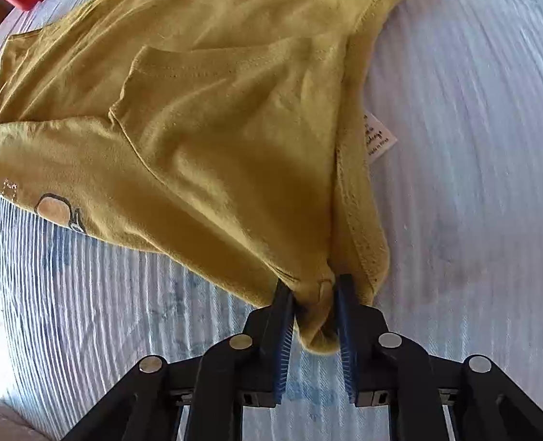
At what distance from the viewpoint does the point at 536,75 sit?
0.361 feet

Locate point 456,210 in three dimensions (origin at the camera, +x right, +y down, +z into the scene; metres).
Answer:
(0.085, -0.004, 0.118)

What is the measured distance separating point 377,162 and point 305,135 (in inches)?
1.42

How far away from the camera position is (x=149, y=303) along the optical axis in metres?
0.15

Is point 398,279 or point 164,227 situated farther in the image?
point 164,227

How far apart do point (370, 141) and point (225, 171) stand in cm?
7.0

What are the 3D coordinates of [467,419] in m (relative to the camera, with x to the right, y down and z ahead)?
(0.044, 0.048, 0.047)

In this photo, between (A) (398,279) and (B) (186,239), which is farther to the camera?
(B) (186,239)

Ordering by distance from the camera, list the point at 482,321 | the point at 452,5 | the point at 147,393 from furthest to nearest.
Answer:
the point at 452,5 > the point at 482,321 > the point at 147,393

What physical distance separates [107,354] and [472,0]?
342mm

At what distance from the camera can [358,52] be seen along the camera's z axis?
0.13 m

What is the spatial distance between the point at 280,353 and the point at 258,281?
2.18 inches

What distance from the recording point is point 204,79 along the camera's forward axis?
0.15 metres

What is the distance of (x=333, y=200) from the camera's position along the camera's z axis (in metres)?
0.13

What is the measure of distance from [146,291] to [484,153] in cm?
19.5

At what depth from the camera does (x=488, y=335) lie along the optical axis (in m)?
0.11

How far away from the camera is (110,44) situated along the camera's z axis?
7.54 inches

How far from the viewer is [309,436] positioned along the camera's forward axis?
0.12 metres

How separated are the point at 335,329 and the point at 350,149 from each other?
0.265 feet

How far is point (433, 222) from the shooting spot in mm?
121

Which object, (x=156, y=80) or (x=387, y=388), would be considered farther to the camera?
(x=156, y=80)

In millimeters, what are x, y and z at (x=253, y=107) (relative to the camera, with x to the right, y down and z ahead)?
(-10, -57, 143)

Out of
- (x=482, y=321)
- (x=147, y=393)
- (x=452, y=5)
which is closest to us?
(x=147, y=393)
